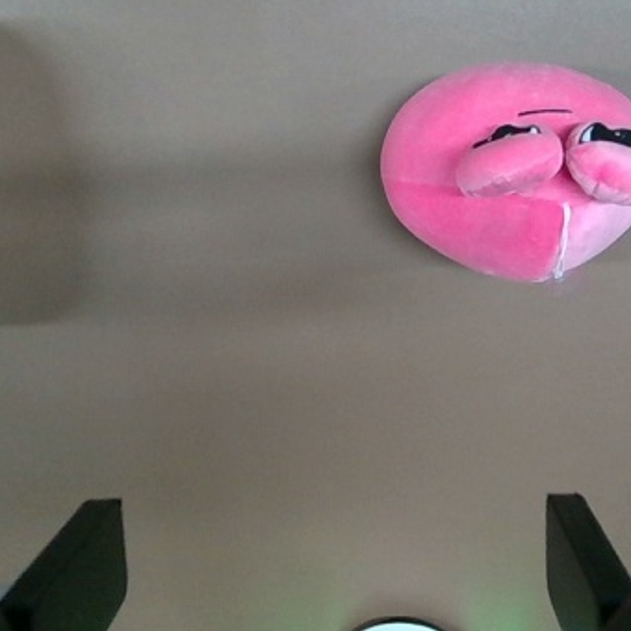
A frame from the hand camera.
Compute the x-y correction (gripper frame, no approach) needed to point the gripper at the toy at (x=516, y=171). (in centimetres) right 8.5; up 7.4
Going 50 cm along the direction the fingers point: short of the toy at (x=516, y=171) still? no
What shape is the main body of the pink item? It has a rounded, egg-like shape.
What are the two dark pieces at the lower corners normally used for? They are gripper fingers, used for grasping and holding objects.
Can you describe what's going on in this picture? A pink plush item with dark eye details lies on a plain greyish-beige surface near the upper right. Two dark gripper fingers show at the lower corners, and part of a pale round object with a dark rim peeks in at the bottom edge. Soft shadows fall across the left side.
